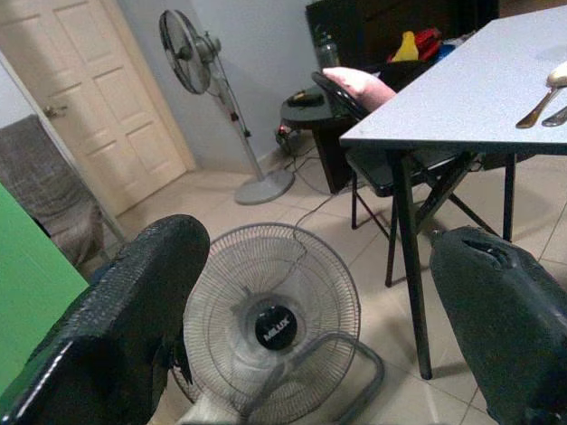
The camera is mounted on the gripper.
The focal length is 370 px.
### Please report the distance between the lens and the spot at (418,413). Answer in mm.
876

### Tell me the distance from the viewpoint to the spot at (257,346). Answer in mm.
824

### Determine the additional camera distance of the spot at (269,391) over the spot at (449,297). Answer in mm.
731

